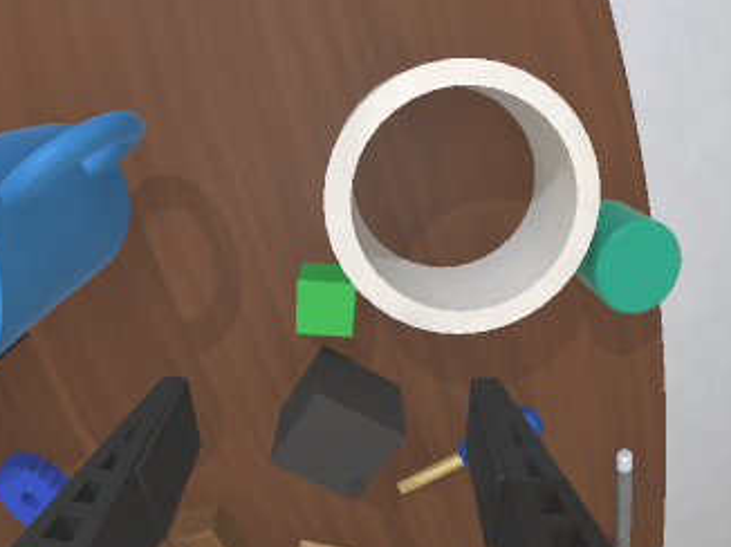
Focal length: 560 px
Q: You're trying to reach the cylinder located at x=631, y=258. Move left or right? Tell me briefly.
A: Going by the photo, right.
Q: In which lateral direction, left or right, does the roll of tape located at x=510, y=265 sit relative to the gripper? Tell me briefly.
A: The roll of tape located at x=510, y=265? right.
Q: Do you need to move left to be aligned with the gear located at x=25, y=480? Return a boolean.
A: True
Q: I need the approach-axis distance from the fingertips to the pen located at x=624, y=503. Tell me briefly.
A: Roughly 11.4 cm ahead of the tips.
